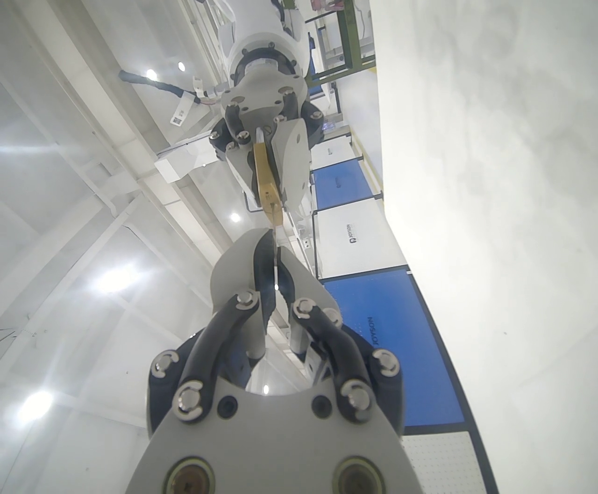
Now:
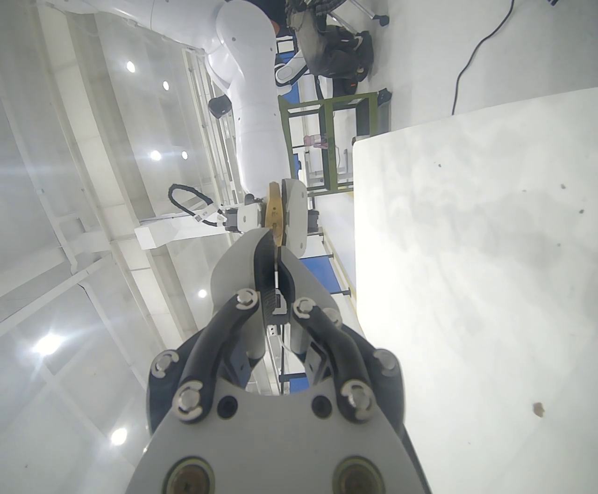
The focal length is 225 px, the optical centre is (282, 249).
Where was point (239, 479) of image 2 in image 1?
on the gripper
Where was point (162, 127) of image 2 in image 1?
[148, 37]
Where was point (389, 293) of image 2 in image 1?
[421, 176]
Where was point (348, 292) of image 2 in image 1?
[381, 195]
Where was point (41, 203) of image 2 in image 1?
[61, 155]
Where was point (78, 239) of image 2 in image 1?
[108, 183]
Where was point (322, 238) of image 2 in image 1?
[350, 139]
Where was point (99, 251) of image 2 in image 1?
[130, 191]
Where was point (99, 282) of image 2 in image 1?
[140, 220]
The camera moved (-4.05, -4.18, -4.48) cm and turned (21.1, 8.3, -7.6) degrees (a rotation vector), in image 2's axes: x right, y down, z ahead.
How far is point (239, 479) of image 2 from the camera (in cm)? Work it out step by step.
Same point in image 1: it moves with the camera, so can't triangulate
Depth ≈ 4.5 cm
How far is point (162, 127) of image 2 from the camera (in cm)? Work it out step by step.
Same point in image 1: (148, 37)
Lens distortion: too large to triangulate
Depth ≈ 412.6 cm
